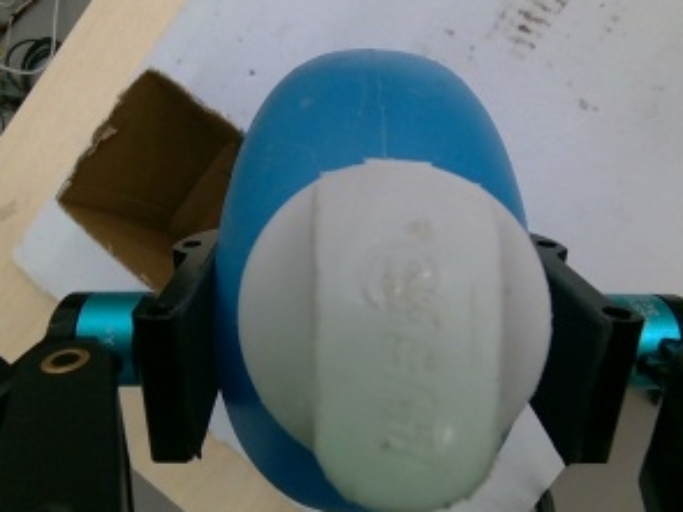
Between the spot at pixel <49, 235> and the spot at pixel <91, 209>, the one lying at greater depth is the spot at pixel <49, 235>.
The distance between the lens and the spot at pixel <533, 170> is 0.423 m.
Subtracting the depth of the spot at pixel <355, 353> from that of the spot at pixel <153, 471> gives 0.398 m.
The segment joining the spot at pixel <70, 242> and the spot at pixel <153, 471> has a length of 0.226 m.
As the crow flies, the spot at pixel <49, 235> to the spot at pixel <91, 209> is 0.187 m.
As for the spot at pixel <630, 346> and the spot at pixel <70, 242>, the farther away is the spot at pixel <70, 242>.
The direct distance between the spot at pixel <355, 353> and the spot at pixel <533, 170> works out to 0.405 m.
